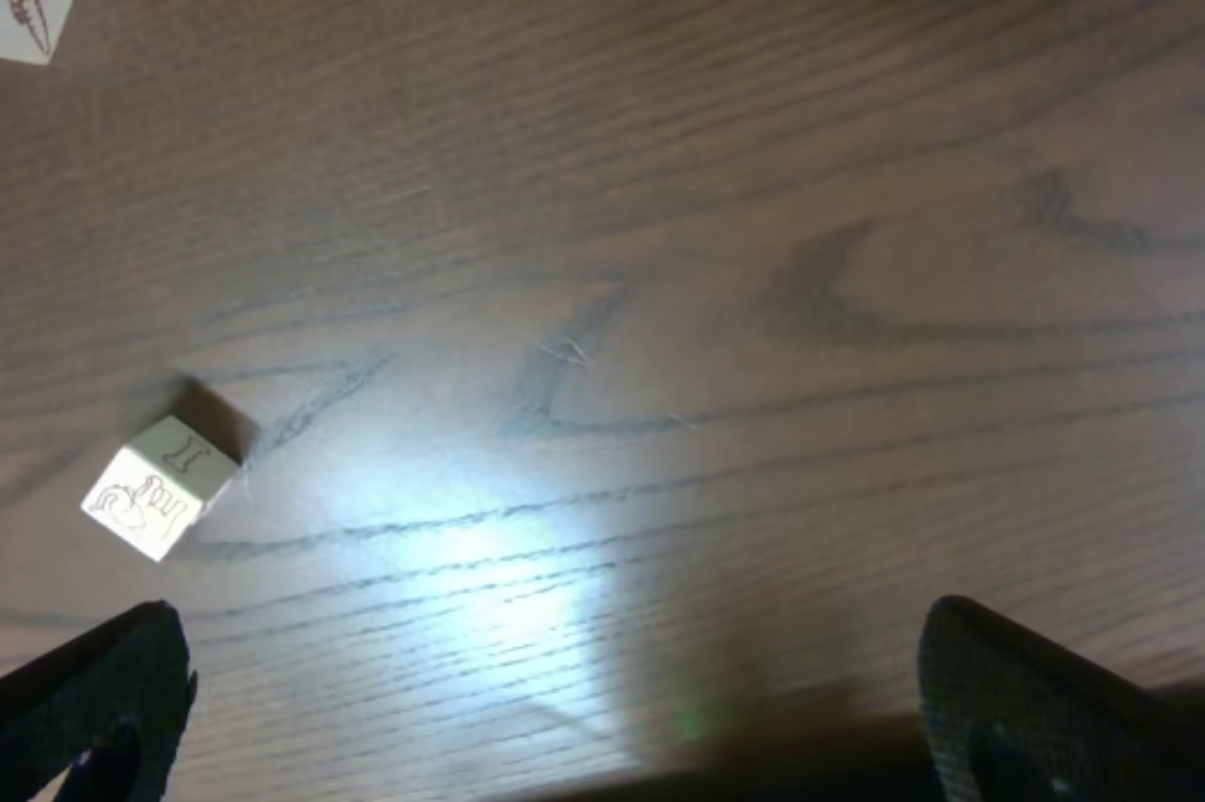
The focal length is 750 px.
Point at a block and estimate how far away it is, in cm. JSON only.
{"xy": [165, 478], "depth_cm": 23.5}
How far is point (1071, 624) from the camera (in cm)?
26.8
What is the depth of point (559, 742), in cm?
29.2
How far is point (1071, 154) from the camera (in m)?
0.223
